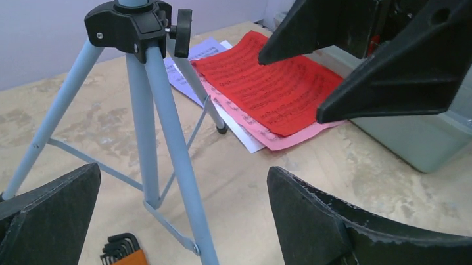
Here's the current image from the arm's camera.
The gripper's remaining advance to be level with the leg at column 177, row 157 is 1.5 inches.
